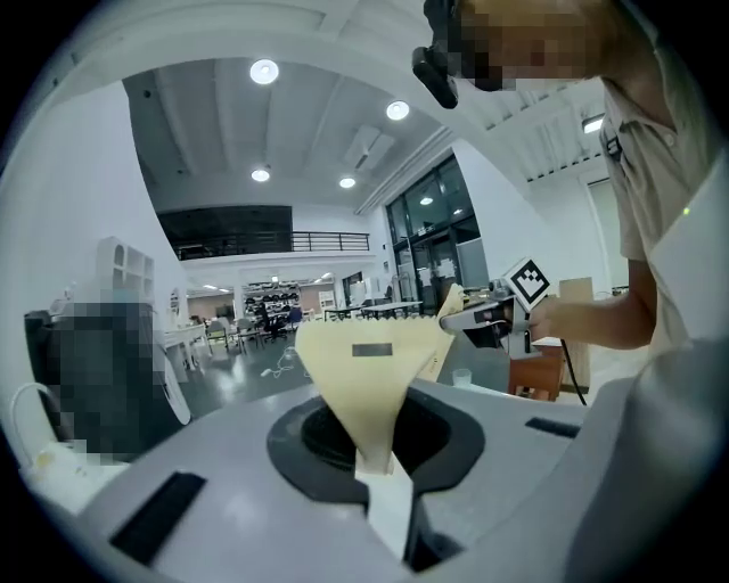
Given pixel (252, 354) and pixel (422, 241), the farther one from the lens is pixel (422, 241).
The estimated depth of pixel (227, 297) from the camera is 687 centimetres.
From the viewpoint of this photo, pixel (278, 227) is 628 centimetres away.
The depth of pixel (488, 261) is 342 centimetres.
